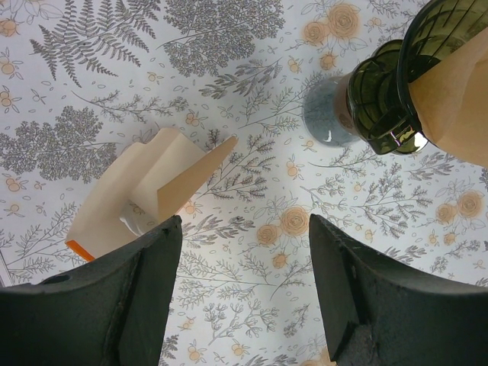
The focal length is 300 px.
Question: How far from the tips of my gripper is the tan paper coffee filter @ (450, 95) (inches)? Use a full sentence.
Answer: The gap from the gripper tips to the tan paper coffee filter @ (450, 95) is around 4.9 in.

